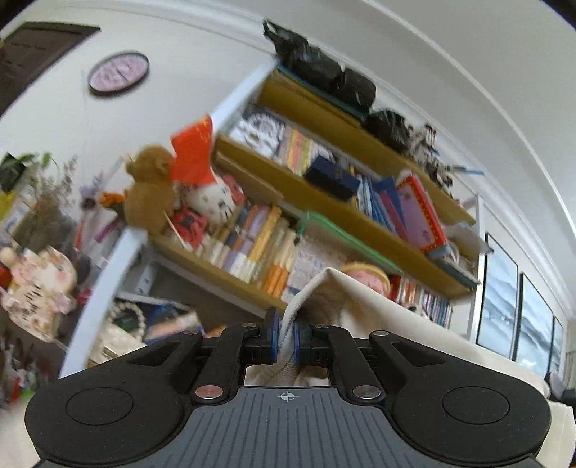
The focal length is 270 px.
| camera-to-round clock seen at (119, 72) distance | 77.0 centimetres |
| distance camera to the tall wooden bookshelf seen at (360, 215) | 64.1 centimetres |
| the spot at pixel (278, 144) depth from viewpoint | 68.4 centimetres |
